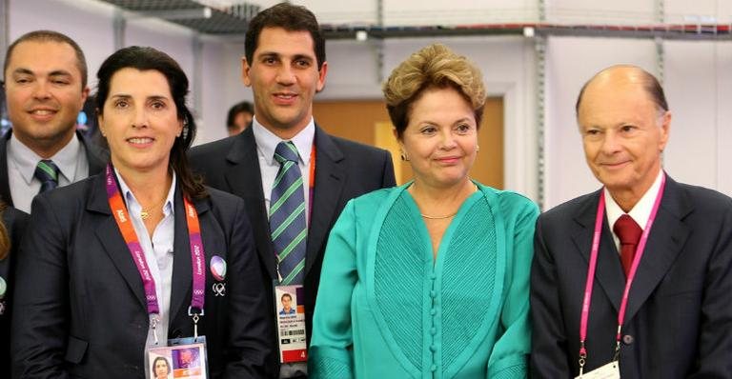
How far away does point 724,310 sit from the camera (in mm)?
2201

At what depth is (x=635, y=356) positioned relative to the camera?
226cm

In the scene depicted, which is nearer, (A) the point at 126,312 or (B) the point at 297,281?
(A) the point at 126,312

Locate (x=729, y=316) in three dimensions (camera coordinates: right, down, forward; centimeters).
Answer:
(90, 32, 219)

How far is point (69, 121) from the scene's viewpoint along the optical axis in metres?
3.18

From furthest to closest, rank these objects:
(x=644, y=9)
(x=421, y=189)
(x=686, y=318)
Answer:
(x=644, y=9) > (x=421, y=189) > (x=686, y=318)

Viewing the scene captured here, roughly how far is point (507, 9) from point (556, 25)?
623 millimetres

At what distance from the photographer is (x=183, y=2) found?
5984mm

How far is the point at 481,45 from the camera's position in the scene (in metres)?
7.07

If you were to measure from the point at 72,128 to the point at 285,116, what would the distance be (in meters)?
0.82

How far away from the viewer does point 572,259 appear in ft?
7.86

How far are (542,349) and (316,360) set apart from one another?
66 cm

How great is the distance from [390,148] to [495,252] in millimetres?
4718

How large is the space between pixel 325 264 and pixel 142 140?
64 centimetres

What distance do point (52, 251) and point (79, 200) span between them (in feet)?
0.56

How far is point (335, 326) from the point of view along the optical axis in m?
2.58

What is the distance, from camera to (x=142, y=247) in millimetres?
2518

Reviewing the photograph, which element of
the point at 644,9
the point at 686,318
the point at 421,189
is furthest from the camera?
the point at 644,9

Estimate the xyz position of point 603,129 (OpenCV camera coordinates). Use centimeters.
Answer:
(63, -16, 233)

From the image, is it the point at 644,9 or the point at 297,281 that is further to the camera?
the point at 644,9

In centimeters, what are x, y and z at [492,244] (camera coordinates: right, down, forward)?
(37, 16, 256)

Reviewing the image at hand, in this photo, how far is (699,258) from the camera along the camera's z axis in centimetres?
226

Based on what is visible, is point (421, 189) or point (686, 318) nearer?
point (686, 318)
